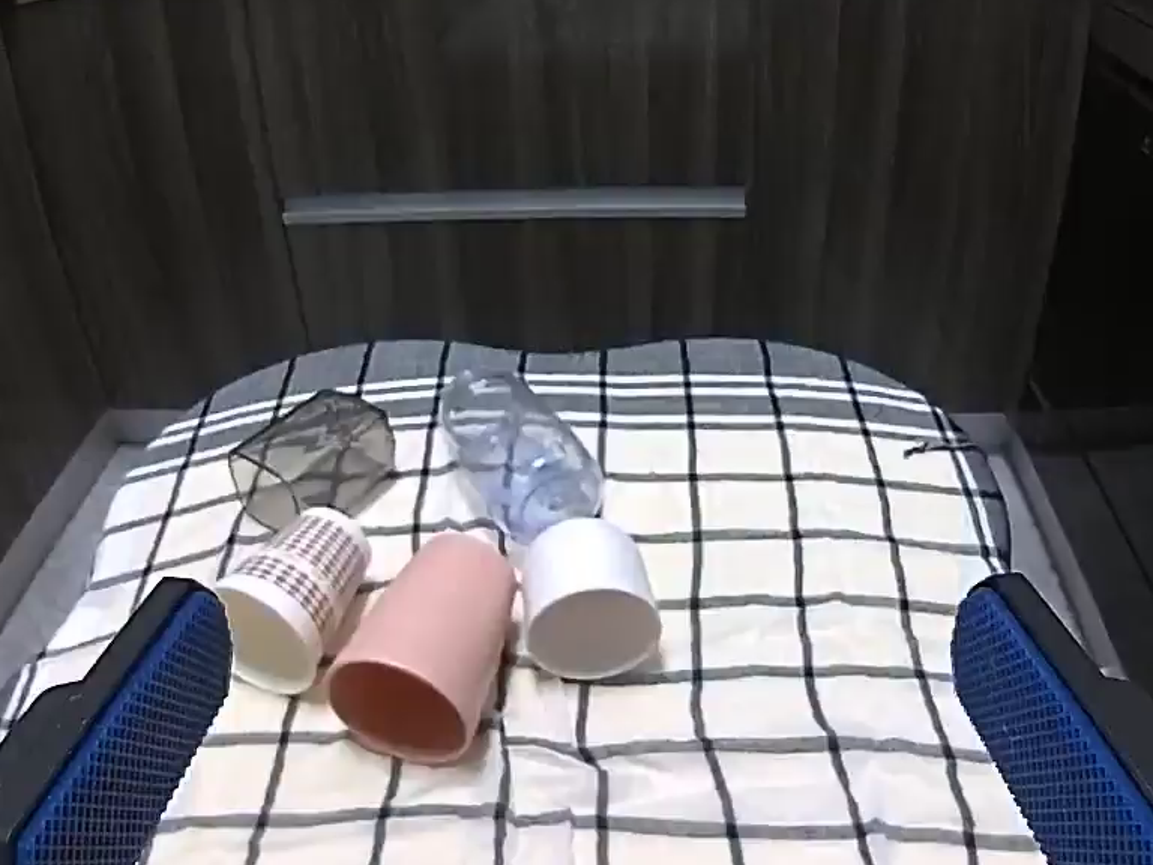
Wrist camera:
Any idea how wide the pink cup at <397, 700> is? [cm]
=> 6.9 cm or so.
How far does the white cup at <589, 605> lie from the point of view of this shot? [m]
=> That's 0.440 m.
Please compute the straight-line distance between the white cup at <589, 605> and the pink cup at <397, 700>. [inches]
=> approx 4.3 in
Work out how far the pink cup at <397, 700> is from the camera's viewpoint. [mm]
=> 427 mm or so.
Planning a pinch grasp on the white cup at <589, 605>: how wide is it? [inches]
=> Just about 2.5 in.
